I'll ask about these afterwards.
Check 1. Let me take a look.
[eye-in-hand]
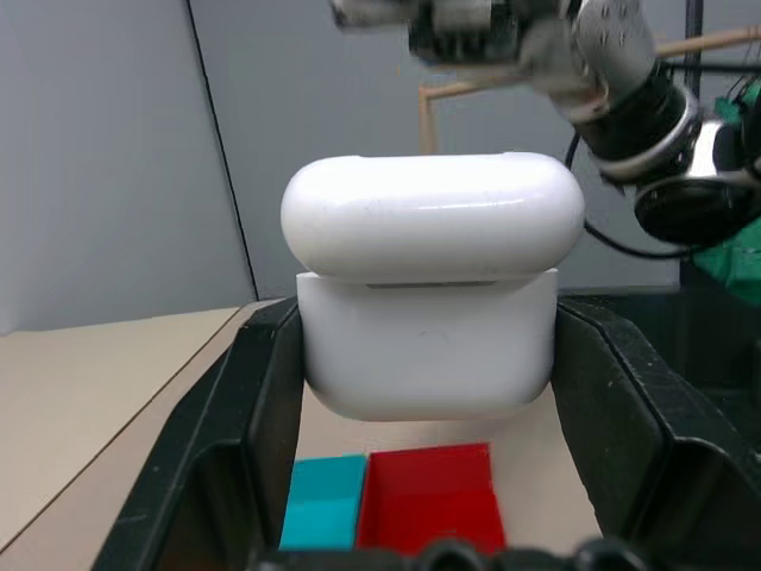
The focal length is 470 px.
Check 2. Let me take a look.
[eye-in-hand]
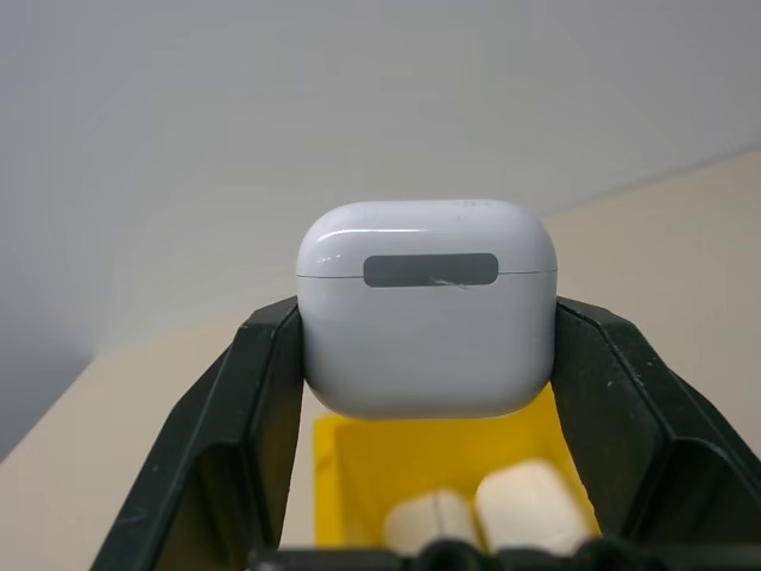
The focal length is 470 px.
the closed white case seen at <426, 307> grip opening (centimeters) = 4.8
